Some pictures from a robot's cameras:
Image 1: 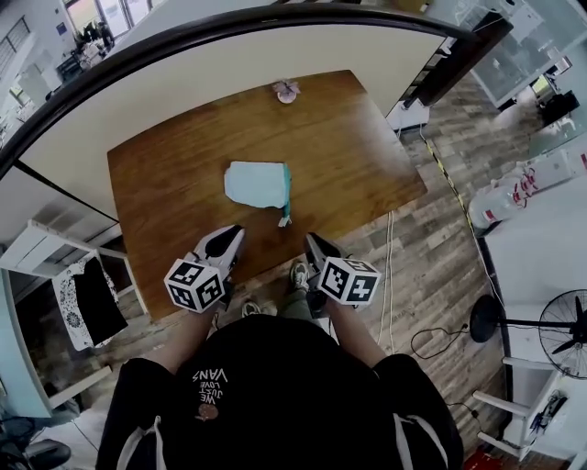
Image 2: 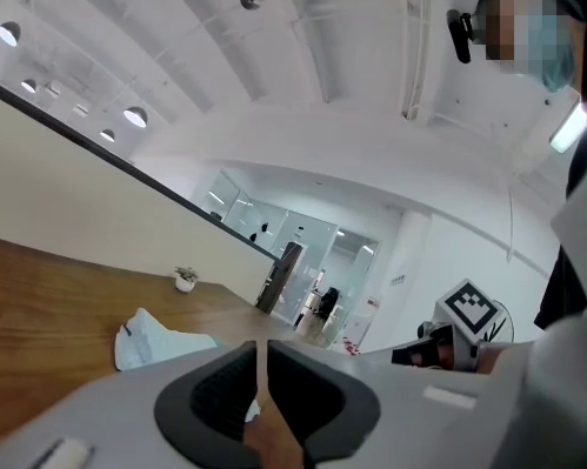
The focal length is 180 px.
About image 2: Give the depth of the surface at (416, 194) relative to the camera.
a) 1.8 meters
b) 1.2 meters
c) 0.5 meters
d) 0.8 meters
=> a
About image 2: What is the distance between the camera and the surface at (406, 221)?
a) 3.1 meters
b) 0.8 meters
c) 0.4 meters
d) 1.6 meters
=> a
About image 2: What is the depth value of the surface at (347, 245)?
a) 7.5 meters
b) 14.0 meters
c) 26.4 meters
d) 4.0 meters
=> d
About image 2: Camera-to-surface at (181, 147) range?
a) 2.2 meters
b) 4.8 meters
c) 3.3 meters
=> c
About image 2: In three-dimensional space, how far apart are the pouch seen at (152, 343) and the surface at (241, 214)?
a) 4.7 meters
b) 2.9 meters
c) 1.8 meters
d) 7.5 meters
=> a
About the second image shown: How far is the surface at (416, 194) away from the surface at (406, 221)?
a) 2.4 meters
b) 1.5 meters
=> b
